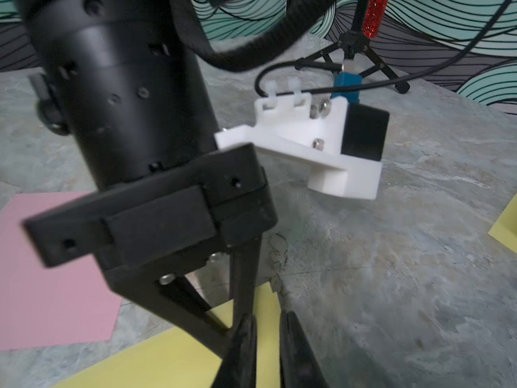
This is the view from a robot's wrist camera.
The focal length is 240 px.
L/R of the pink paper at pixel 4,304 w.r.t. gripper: Left
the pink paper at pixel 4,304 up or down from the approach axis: Down
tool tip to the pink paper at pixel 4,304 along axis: 0.044 m
